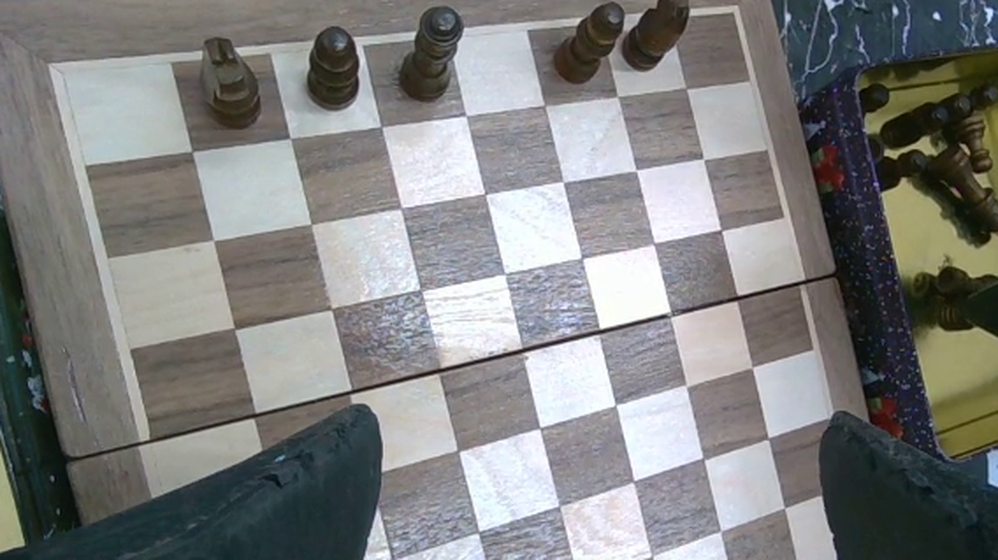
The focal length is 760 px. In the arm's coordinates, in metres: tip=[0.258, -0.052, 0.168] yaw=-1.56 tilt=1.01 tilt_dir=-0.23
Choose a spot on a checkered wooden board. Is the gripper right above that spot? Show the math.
Checkered wooden board: at (600, 511)
Going straight down, the gripper lands at: (471, 415)
Gap right in the image ≈ 0.050 m
Gap up in the image ≈ -0.036 m
Image right, in the arm's axes = (cos(yaw), sin(yaw)) = (cos(-1.56), sin(-1.56)) = (0.011, -1.000)
Image up, in the arm's axes = (-sin(yaw), cos(yaw)) = (1.000, 0.011)
Move = gap right · image right + gap up · image up = 0.050 · (0.011, -1.000) + (-0.036) · (1.000, 0.011) = (-0.035, -0.050) m
Goal = tip + move = (0.258, -0.052) + (-0.035, -0.050) = (0.223, -0.102) m
Length of the move = √((-0.035)² + (-0.050)²) = 0.061 m
Lined up (within 0.02 m)? 0.061 ≥ 0.02, so no
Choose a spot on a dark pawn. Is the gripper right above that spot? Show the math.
Dark pawn: at (584, 48)
Going straight down, the gripper lands at: (471, 415)
Gap right in the image ≈ 0.033 m
Gap up in the image ≈ 0.132 m
Image right, in the arm's axes = (cos(yaw), sin(yaw)) = (cos(-1.56), sin(-1.56)) = (0.011, -1.000)
Image up, in the arm's axes = (-sin(yaw), cos(yaw)) = (1.000, 0.011)
Move = gap right · image right + gap up · image up = 0.033 · (0.011, -1.000) + 0.132 · (1.000, 0.011) = (0.132, -0.032) m
Goal = tip + move = (0.258, -0.052) + (0.132, -0.032) = (0.390, -0.084) m
Length of the move = √(0.132² + (-0.032)²) = 0.136 m
Lined up (within 0.02 m)? 0.136 ≥ 0.02, so no
